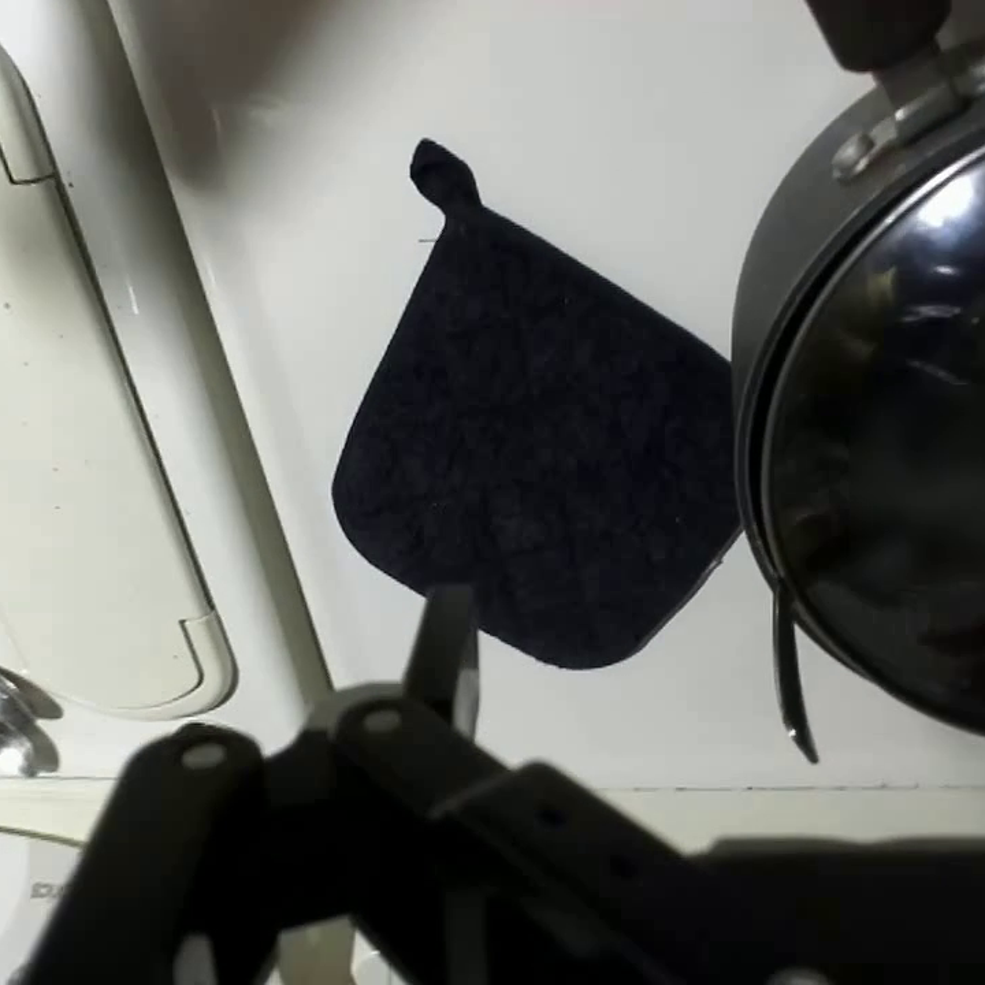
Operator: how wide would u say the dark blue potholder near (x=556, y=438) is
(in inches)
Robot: I'd say 6.3in.
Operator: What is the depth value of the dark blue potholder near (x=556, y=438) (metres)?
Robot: It's 0.395m away.
